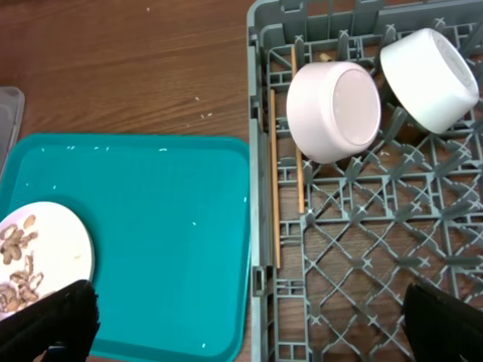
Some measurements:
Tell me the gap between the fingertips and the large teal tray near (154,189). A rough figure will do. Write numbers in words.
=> forty-one centimetres
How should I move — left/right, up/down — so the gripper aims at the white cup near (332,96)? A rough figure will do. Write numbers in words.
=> right: eight centimetres, up: one centimetre
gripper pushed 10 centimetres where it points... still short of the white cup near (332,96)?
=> yep
